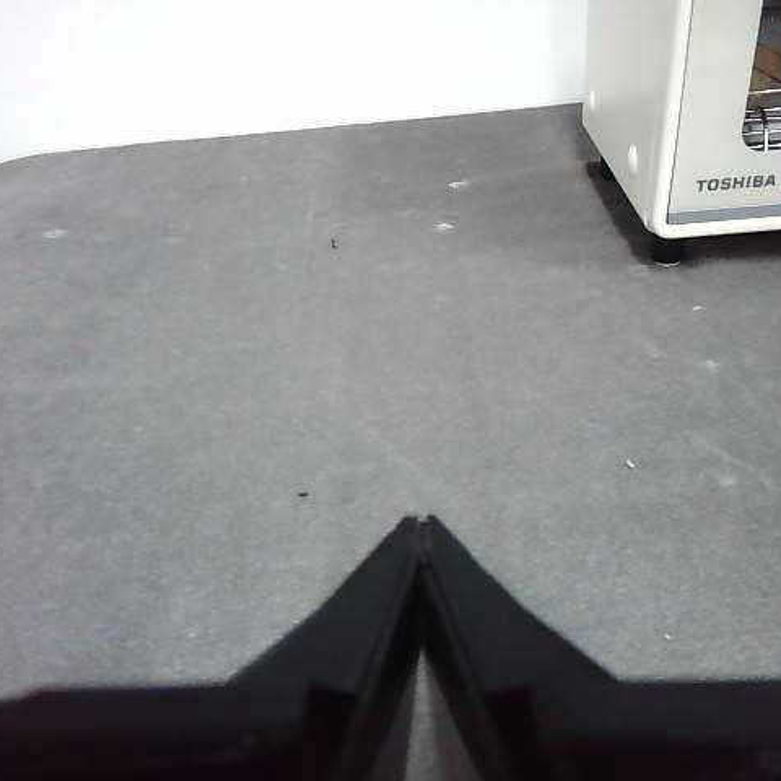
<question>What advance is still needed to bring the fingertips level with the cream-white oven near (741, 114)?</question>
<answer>28.7 cm.</answer>
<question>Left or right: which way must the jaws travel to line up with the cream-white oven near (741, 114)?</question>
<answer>Right.</answer>
